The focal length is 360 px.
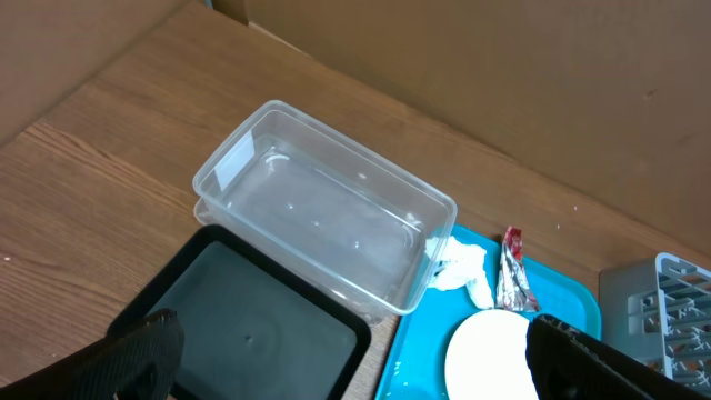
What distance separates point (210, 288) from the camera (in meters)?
0.478

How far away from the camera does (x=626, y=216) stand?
71.1 cm

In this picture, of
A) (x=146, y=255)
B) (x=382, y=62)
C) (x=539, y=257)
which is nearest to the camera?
(x=146, y=255)

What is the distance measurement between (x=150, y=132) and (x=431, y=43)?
0.479 metres

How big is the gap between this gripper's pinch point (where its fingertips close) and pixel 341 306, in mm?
406

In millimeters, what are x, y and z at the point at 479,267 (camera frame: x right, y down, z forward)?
(191, 103, 562)

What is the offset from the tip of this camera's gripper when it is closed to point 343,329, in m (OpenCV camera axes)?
(-0.016, 0.140, 0.394)

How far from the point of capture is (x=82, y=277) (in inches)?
17.88

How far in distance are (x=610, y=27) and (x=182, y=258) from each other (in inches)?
25.34

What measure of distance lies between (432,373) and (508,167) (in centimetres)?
41.6

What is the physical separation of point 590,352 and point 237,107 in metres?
0.640

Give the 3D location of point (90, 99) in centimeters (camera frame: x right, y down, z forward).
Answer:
(-42.5, -16.3, 57.1)

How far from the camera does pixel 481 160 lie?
2.279 ft

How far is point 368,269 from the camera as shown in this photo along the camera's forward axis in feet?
1.770

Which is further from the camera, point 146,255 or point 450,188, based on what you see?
point 450,188

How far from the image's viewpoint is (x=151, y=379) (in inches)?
3.24

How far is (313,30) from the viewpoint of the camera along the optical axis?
0.687 metres

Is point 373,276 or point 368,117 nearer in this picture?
point 373,276

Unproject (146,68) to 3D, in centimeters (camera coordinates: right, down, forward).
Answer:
(-36.6, -23.1, 62.2)

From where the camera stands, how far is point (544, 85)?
0.570m

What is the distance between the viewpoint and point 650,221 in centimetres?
69.6

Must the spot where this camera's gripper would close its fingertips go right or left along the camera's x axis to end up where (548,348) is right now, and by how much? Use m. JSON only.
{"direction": "right", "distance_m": 0.047}

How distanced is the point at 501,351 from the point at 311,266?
1.027 feet

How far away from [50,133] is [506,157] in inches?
30.44

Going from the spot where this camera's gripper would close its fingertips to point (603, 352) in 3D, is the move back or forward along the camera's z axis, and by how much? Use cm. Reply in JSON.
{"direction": "back", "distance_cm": 2.4}

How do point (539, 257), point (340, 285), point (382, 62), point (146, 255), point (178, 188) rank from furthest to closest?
point (382, 62) → point (539, 257) → point (178, 188) → point (146, 255) → point (340, 285)

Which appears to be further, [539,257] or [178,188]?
[539,257]
